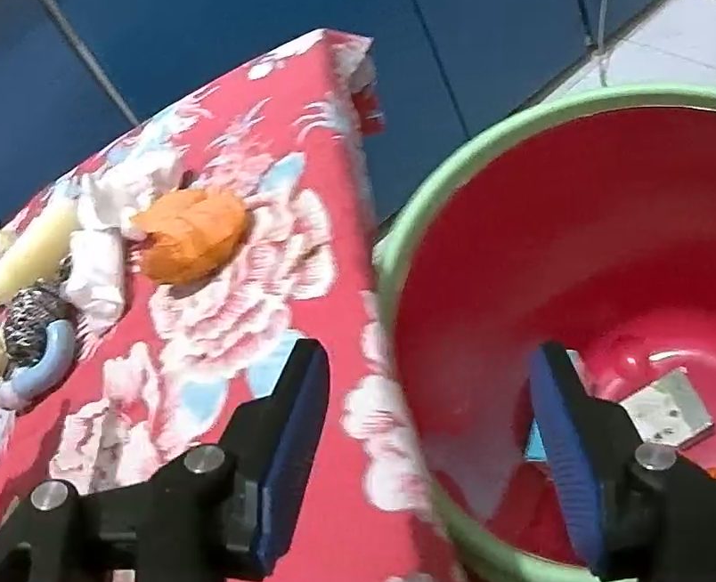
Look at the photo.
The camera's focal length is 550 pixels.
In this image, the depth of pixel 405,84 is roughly 875 millimeters.
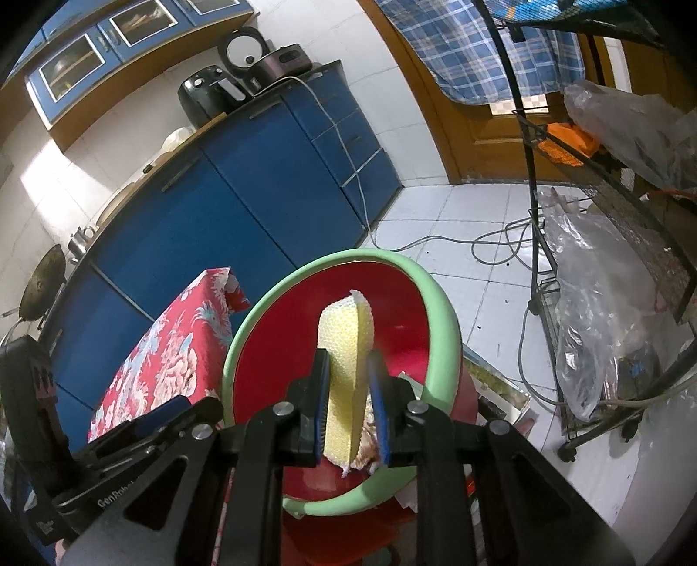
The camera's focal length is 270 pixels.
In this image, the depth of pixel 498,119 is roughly 791 millimeters.
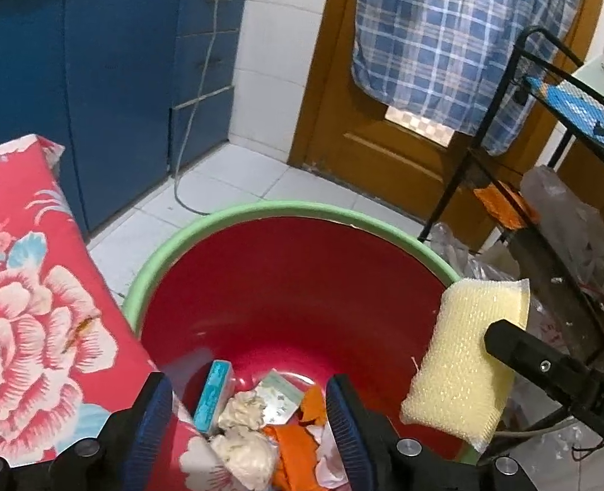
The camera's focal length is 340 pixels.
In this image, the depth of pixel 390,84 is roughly 1065 millimeters.
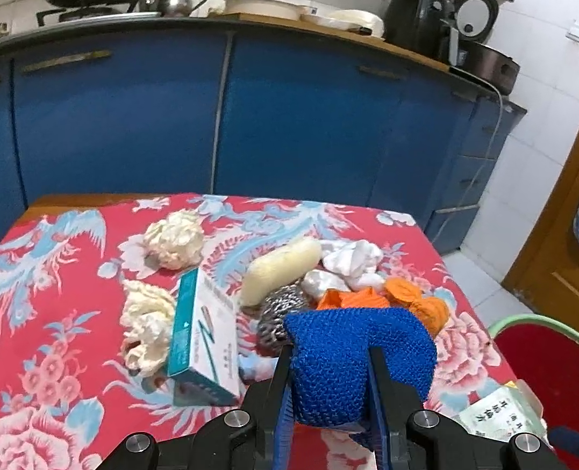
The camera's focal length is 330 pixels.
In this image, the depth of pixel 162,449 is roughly 66 millimeters.
